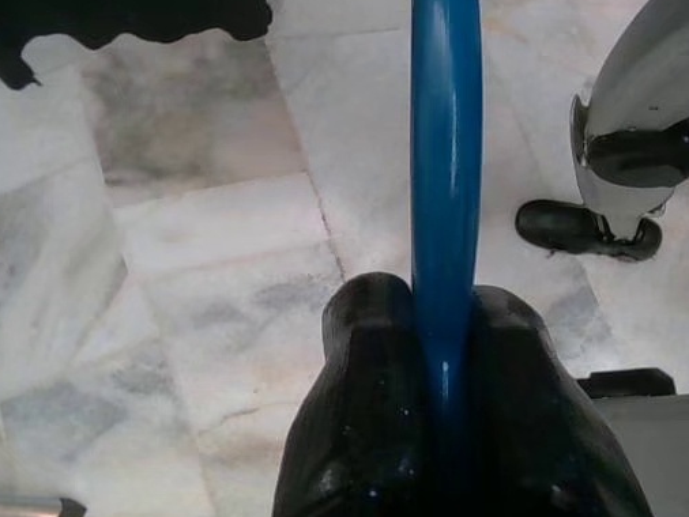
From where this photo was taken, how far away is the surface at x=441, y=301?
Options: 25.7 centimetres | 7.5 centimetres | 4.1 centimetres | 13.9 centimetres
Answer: 7.5 centimetres
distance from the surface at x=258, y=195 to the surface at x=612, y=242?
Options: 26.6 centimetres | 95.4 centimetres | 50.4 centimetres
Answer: 50.4 centimetres
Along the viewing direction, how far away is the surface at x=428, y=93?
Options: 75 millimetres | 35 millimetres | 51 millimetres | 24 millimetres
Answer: 75 millimetres
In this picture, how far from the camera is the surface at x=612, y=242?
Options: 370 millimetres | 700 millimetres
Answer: 700 millimetres
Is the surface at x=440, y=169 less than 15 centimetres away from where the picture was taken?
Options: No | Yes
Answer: Yes
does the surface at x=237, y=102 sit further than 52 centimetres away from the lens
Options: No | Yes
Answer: Yes
